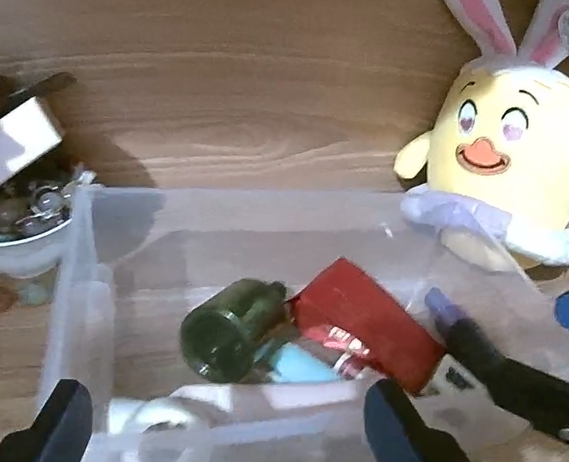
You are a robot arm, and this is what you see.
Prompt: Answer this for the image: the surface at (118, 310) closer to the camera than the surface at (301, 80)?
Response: Yes.

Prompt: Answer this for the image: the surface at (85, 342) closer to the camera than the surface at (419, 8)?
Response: Yes.

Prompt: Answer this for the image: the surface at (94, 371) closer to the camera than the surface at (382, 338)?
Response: Yes.

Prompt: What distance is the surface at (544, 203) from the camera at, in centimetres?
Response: 30.7 centimetres.

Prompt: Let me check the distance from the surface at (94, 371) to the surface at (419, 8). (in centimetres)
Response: 37.1 centimetres.

